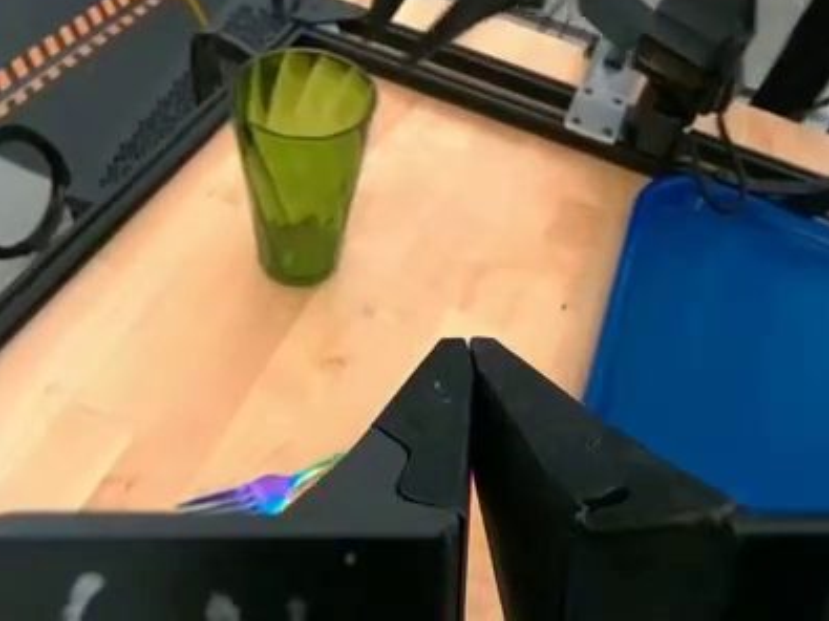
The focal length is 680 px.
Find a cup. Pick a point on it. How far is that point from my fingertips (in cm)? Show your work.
Where the fingertips would meet: at (469, 368), depth ≈ 11.0 cm
Cup: at (305, 95), depth ≈ 45.2 cm
Forward = object depth - fingertip depth = 45.2 - 11.0 = 34.2 cm
Right of the fingertips ≈ -7.7 cm
Down from the fingertips ≈ -12.1 cm
Total distance = sqrt(forward^2 + right^2 + down^2) = sqrt(34.2^2 + (-7.7)^2 + (-12.1)^2) = 37.1 cm
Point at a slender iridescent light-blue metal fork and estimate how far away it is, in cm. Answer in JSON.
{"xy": [267, 494], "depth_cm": 40.1}
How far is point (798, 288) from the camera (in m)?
0.573
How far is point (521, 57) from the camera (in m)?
0.725
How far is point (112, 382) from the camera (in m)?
0.437
